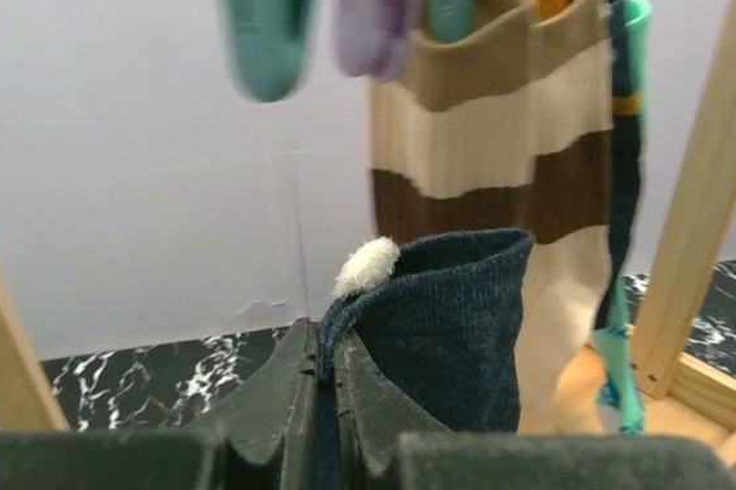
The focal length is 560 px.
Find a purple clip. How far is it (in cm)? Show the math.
Location: (383, 16)
Edges: (337, 15), (417, 18)
Size in the image = √((417 - 337)² + (18 - 15)²) = 80 px
Physical size ≈ 2.0 cm
Distance = focal length × physical size / size in the image = 560 × 2.0 / 80 = 14.0 cm
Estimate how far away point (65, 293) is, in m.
0.680
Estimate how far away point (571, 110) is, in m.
0.253
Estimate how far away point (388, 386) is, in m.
0.099
